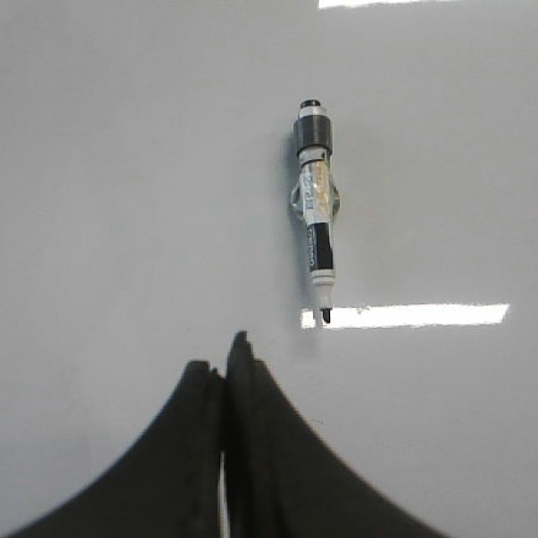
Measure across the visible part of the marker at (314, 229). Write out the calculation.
True span ≈ 12.8 cm
Opposite edges: (314, 99), (314, 307)
Span in the image = 307 - 99 = 208 px
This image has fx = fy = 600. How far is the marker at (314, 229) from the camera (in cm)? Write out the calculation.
Depth = focal length · true span / span in the image = 600 · 12.8 / 208 = 36.9 cm
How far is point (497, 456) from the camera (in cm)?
34.5
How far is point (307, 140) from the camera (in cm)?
36.1
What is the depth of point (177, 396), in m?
0.11
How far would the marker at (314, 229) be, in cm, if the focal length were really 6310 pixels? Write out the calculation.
Depth = focal length · true span / span in the image = 6310 · 12.8 / 208 = 388.3 cm
